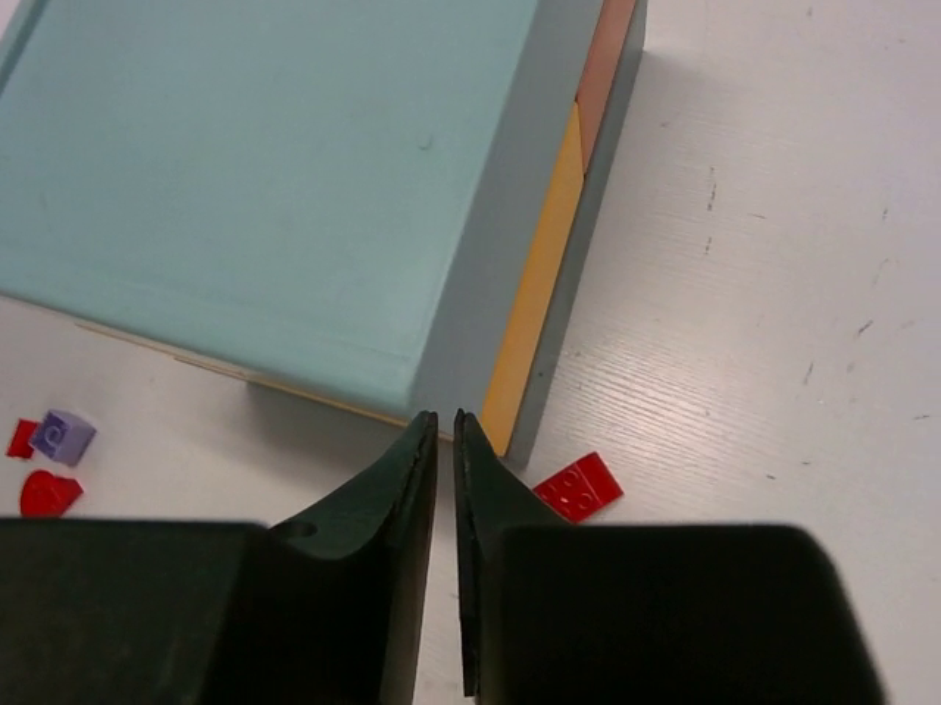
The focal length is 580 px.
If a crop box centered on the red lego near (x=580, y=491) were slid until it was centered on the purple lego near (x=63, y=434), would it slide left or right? Left
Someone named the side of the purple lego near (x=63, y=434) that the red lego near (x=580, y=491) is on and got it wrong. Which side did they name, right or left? Left
